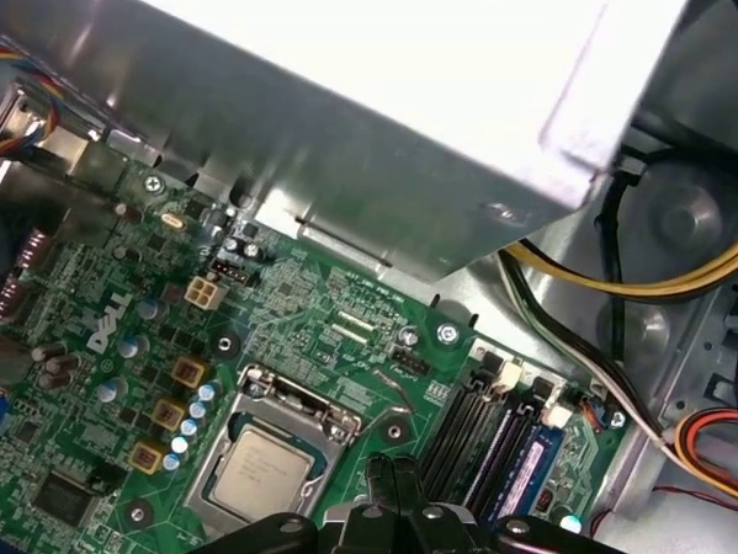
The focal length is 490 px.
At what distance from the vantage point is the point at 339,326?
19.3cm

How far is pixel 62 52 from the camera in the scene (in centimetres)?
10.8

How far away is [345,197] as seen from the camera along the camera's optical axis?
113mm

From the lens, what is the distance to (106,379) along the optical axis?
19.3 centimetres

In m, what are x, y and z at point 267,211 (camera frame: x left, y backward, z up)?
(0.042, -0.204, 0.027)

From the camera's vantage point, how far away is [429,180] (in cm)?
6.8

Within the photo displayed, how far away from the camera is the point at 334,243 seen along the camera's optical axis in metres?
0.20

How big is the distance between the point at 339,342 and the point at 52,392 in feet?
0.39

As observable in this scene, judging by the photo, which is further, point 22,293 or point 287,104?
point 22,293

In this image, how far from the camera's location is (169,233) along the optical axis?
0.20 meters

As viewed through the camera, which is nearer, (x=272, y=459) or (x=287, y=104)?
(x=287, y=104)

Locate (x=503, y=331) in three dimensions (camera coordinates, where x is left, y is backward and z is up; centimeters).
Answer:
(-5.5, -20.1, -2.3)

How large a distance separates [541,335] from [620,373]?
3.3 centimetres

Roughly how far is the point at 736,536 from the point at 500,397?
11.8cm

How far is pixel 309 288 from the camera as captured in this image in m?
0.20

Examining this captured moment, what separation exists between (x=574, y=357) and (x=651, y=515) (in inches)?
3.00

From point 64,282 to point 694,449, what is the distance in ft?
0.81

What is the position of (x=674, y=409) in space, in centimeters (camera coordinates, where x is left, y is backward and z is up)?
(-12.3, -19.4, -5.3)

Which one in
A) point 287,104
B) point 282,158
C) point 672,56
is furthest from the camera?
point 672,56

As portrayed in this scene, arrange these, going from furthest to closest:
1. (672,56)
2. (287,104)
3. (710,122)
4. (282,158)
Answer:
(710,122) → (672,56) → (282,158) → (287,104)

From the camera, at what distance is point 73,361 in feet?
0.63

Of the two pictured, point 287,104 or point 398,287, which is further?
point 398,287

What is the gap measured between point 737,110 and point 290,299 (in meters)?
0.18
